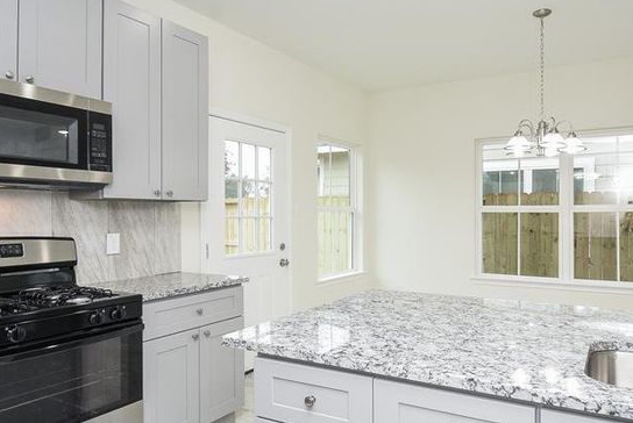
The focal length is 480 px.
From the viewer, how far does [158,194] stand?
295 cm

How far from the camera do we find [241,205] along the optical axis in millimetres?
3905

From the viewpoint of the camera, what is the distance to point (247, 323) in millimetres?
3936

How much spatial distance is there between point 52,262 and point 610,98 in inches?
178

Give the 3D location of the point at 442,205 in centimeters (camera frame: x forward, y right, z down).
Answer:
(512, 141, -7)

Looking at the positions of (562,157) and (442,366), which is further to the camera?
(562,157)

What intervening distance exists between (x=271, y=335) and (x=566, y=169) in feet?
13.0

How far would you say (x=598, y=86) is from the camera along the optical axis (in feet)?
13.6

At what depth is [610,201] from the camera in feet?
13.9

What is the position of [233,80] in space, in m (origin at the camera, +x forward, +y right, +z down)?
(3.82, -0.62, -1.02)

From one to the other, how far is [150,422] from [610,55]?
4.51 meters

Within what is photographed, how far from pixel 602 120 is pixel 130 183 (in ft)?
13.1

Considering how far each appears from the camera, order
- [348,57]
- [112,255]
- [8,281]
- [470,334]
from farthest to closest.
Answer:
[348,57] → [112,255] → [8,281] → [470,334]

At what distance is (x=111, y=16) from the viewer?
2.70m

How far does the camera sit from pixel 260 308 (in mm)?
4053

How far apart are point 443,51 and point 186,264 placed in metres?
2.78

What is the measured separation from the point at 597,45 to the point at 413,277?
294cm

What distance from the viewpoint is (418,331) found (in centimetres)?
158

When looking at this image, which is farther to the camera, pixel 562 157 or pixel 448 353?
pixel 562 157

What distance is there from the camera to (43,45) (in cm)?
241

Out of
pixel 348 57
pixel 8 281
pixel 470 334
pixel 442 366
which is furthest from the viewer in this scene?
pixel 348 57

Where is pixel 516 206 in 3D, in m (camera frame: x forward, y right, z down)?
(4.76, 2.10, -0.05)

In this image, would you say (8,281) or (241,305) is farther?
(241,305)
